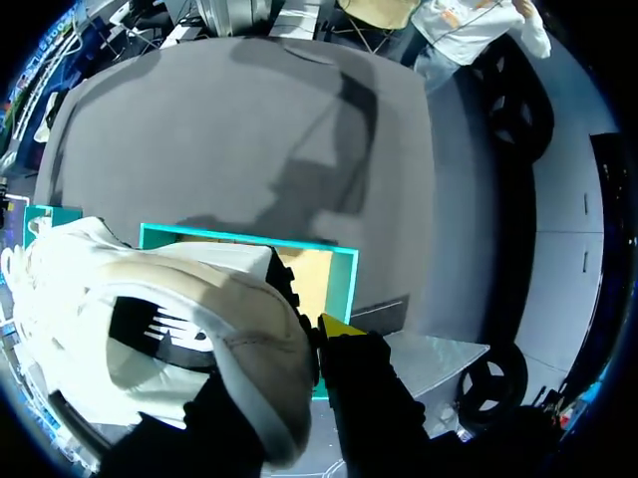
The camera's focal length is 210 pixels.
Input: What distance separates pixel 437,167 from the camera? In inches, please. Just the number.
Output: 20.2
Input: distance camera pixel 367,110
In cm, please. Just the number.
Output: 47.3
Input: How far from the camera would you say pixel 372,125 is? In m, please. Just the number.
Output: 0.476
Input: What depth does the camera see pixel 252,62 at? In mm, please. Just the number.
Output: 418
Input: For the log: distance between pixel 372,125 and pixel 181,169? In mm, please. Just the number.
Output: 484
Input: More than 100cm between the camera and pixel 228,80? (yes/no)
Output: No
